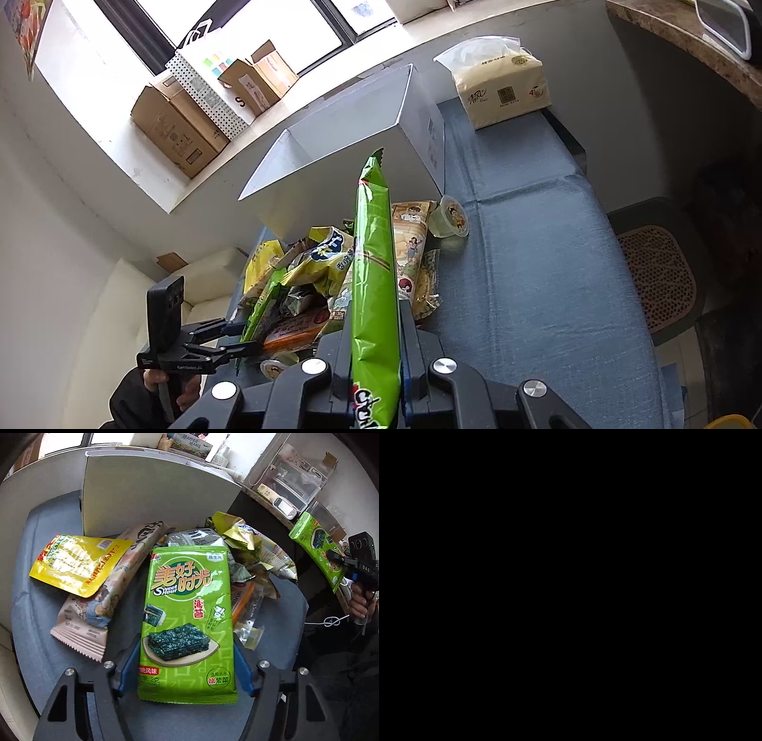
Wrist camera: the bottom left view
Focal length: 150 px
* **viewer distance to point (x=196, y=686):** 0.09 metres
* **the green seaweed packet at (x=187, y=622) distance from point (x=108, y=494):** 0.17 metres
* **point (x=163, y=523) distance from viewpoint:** 0.16 metres
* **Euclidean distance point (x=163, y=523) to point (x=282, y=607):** 0.27 metres
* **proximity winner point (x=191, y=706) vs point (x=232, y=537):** point (x=191, y=706)
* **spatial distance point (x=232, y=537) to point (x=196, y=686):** 0.16 metres
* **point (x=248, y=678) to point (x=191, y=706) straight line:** 0.07 metres
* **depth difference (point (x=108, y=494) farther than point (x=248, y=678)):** 0.05 metres
